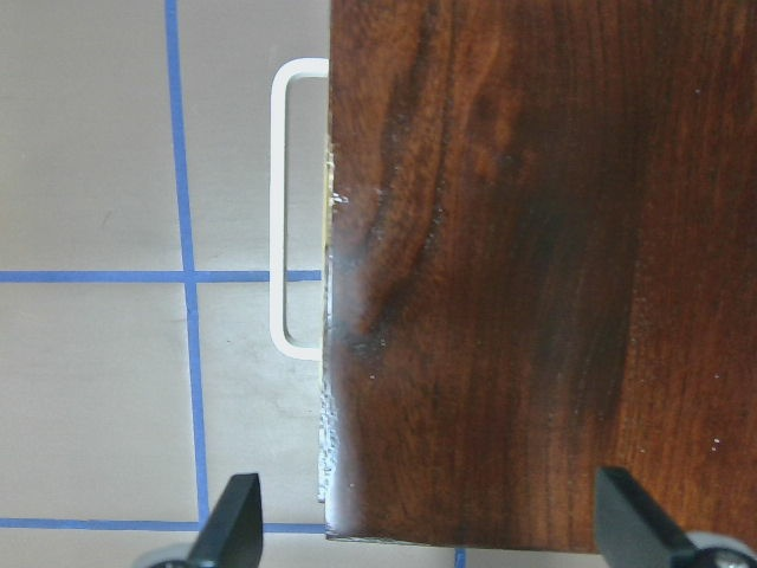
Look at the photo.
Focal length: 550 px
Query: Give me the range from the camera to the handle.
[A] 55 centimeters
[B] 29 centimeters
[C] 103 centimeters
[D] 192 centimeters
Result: [B] 29 centimeters
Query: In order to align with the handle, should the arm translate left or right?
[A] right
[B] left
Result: [B] left
